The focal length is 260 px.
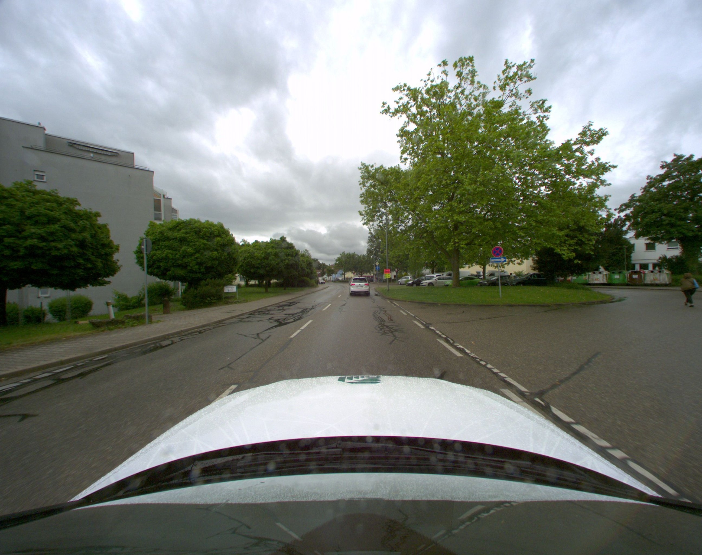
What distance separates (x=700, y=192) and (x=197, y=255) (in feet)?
143

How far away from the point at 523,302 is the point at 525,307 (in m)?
1.04

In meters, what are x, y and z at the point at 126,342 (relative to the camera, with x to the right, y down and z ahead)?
(-6.22, 1.78, 7.11)

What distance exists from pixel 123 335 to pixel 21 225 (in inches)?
193

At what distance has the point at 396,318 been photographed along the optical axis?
10062 millimetres

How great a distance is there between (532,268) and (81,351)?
87.5 ft

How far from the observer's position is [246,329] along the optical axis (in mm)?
8567

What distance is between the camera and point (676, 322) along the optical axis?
8357mm

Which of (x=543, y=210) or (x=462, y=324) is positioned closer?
(x=462, y=324)

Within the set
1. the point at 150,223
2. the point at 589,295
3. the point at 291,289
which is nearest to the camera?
the point at 589,295

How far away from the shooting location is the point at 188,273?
17.4 meters

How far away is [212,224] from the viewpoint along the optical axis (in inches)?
752

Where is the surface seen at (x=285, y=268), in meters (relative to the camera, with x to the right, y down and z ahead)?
(-7.22, -0.71, 26.92)

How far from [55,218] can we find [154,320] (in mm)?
4486

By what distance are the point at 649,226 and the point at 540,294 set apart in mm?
21644

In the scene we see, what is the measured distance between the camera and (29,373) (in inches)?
196

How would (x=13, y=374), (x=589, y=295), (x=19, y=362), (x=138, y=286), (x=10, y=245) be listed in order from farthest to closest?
(x=138, y=286) → (x=589, y=295) → (x=10, y=245) → (x=19, y=362) → (x=13, y=374)

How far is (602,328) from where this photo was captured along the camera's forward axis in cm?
764

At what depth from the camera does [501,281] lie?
25567mm

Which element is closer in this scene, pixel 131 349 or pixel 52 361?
pixel 52 361

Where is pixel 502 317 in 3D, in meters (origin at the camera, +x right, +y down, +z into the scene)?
(5.62, 1.55, 10.04)

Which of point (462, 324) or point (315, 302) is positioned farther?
point (315, 302)

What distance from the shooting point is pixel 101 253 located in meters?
10.6
